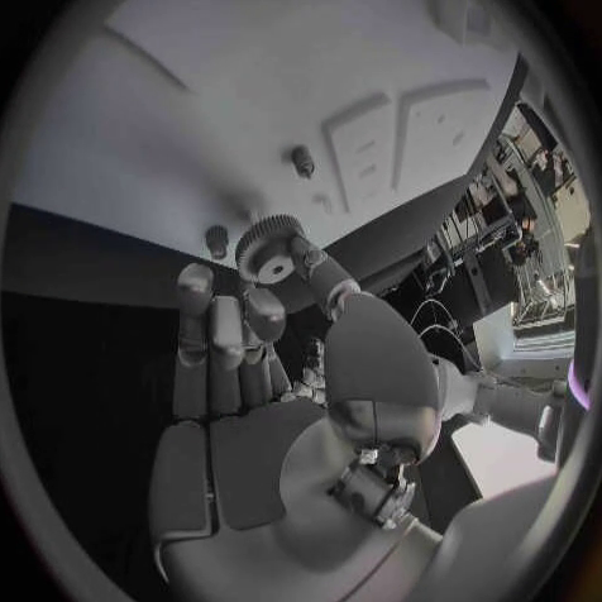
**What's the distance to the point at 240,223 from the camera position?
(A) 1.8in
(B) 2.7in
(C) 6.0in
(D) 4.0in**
(C)

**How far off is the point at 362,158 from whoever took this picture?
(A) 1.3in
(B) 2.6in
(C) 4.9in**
(C)

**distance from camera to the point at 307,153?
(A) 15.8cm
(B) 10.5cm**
(B)

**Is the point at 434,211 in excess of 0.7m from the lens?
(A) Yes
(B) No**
(B)

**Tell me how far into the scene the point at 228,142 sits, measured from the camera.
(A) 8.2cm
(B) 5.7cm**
(A)

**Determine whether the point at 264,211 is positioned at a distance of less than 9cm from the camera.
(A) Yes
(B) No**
(B)

